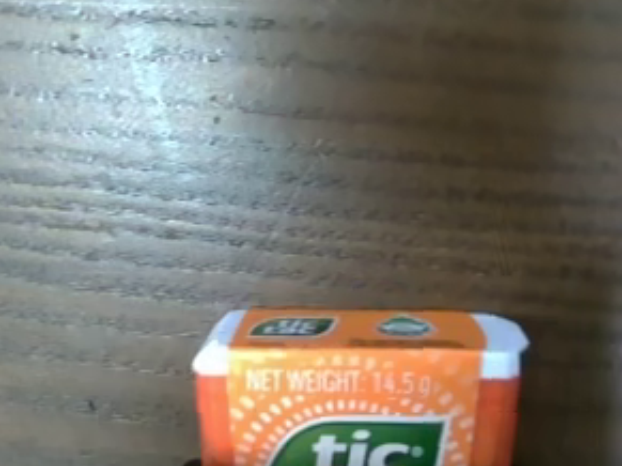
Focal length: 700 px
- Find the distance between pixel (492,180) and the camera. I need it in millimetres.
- 87 millimetres
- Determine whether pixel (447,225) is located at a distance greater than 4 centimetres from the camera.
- yes
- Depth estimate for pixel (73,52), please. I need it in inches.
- 3.4 inches
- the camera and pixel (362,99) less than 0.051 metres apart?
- no
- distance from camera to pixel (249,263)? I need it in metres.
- 0.090 metres
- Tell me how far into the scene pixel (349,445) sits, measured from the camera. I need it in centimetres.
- 7.7 centimetres
